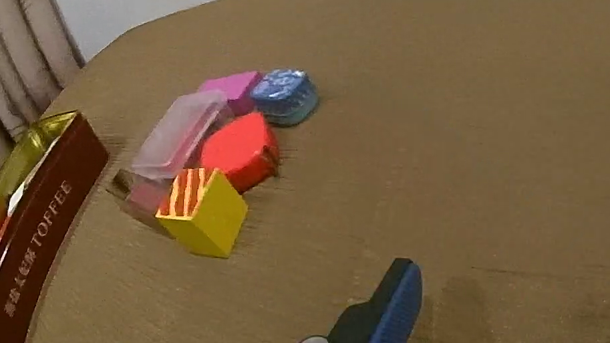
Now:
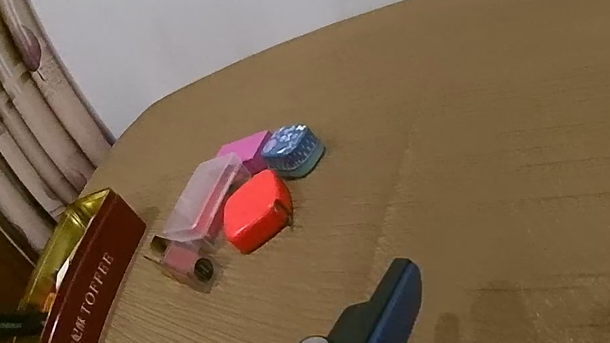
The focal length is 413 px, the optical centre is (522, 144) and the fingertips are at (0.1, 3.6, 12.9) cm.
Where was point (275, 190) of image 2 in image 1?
[263, 137]
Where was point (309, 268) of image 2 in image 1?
[293, 225]
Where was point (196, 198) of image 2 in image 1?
[172, 134]
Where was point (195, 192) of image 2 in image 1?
[171, 127]
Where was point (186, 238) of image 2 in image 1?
[156, 175]
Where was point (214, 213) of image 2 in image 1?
[190, 152]
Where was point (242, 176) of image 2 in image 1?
[225, 116]
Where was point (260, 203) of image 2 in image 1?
[244, 149]
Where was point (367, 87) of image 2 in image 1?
[375, 41]
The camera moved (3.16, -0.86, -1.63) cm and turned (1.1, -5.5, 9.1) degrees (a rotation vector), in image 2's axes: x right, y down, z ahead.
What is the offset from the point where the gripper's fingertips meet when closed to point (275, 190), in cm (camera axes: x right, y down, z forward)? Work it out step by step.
In image 1: (263, 137)
Lens distortion: too large to triangulate
Depth by eye ≈ 21.0 cm
Right of the camera ≈ -14.6 cm
Down from the camera ≈ 2.7 cm
Offset = (right, down, depth) - fingertips = (-14.6, 2.7, 21.0) - (0.1, 3.6, 12.9) = (-14.7, -0.9, 8.1) cm
Is that point where the fingertips would close? no
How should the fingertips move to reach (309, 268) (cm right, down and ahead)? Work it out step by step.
In image 1: (293, 225)
Lens distortion: too large to triangulate
Depth by eye ≈ 17.5 cm
Right of the camera ≈ -10.4 cm
Down from the camera ≈ 6.0 cm
Offset = (right, down, depth) - fingertips = (-10.4, 6.0, 17.5) - (0.1, 3.6, 12.9) = (-10.5, 2.4, 4.6) cm
Is that point where the fingertips would close? no
